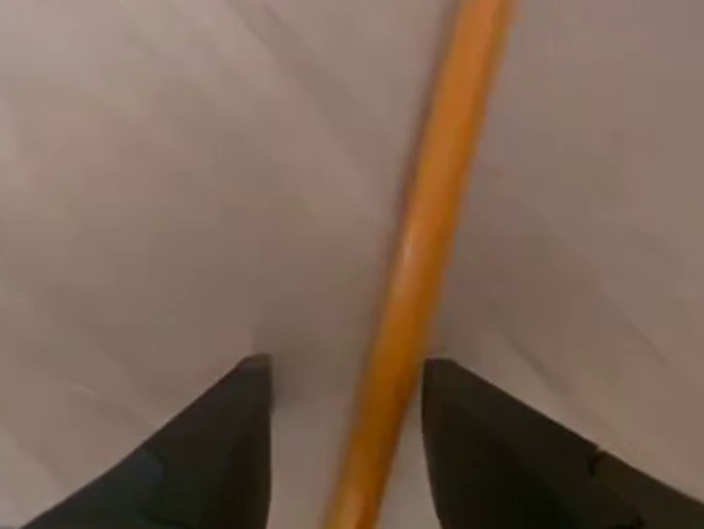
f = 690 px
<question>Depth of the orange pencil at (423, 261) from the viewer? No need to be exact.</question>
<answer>Its depth is about 11 centimeters.</answer>
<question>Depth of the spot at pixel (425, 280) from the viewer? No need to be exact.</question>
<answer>Its depth is about 11 centimeters.</answer>
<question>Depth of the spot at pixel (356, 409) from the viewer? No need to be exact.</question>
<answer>Its depth is about 11 centimeters.</answer>
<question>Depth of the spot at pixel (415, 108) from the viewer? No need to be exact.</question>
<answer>Its depth is about 10 centimeters.</answer>
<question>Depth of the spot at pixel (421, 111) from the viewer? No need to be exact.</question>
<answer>Its depth is about 10 centimeters.</answer>
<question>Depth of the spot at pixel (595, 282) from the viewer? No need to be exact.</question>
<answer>Its depth is about 11 centimeters.</answer>
